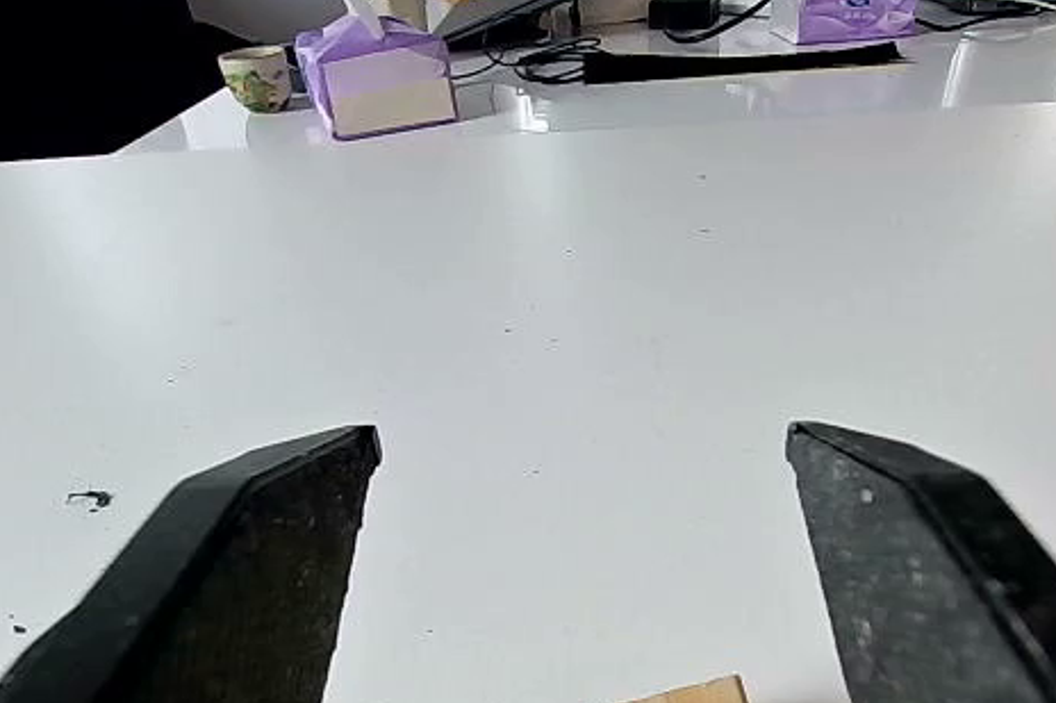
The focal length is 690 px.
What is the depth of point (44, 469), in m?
0.247
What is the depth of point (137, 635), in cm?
5.5
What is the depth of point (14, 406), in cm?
28.1
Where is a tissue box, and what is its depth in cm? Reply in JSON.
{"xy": [372, 85], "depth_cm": 55.9}
